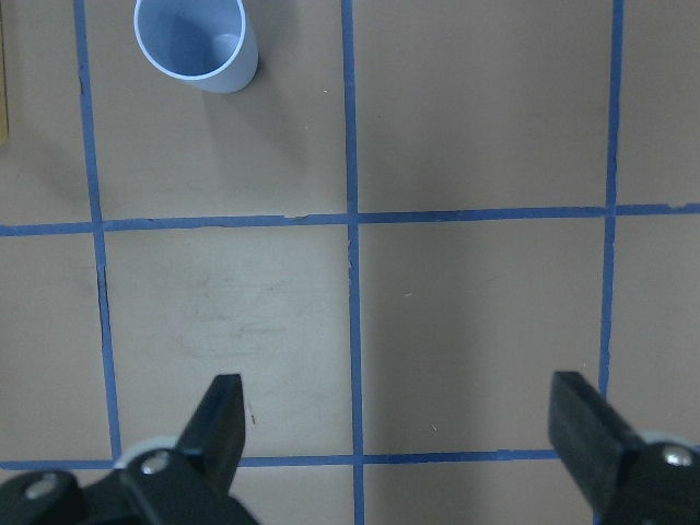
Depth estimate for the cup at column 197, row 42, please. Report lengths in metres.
0.445
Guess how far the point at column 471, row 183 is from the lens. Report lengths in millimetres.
472
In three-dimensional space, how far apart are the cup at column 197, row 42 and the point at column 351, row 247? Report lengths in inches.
8.9
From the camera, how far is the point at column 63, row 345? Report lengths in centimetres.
49.3
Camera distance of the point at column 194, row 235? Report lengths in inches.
18.9
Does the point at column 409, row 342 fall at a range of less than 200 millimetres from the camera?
Nope
